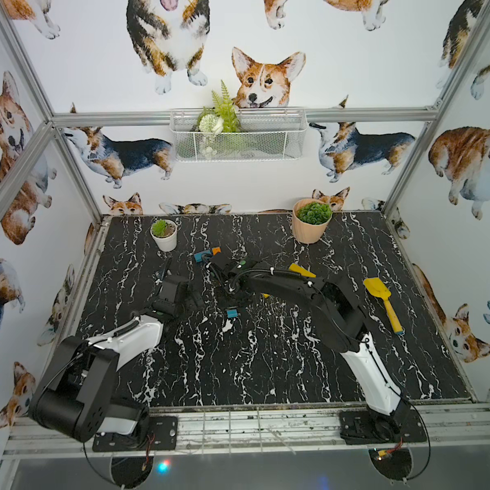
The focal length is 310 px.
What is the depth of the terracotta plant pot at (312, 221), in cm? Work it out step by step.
Endpoints: (312, 199), (312, 243)
True size ≈ 16.1 cm
Size in the image = 243 - 199 = 44 px
Distance from the camera = focal length * true size / size in the image = 310 * 16.1 / 44 = 113.4 cm
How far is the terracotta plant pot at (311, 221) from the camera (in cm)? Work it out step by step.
Endpoints: (292, 221), (330, 221)
True size ≈ 13.3 cm
Size in the image = 330 - 292 = 38 px
Distance from the camera = focal length * true size / size in the image = 310 * 13.3 / 38 = 108.5 cm
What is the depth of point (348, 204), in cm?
126.2
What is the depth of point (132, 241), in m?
1.159
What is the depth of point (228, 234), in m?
1.178
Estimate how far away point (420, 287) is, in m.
1.081
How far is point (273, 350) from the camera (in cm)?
88.8
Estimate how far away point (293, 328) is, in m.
0.933
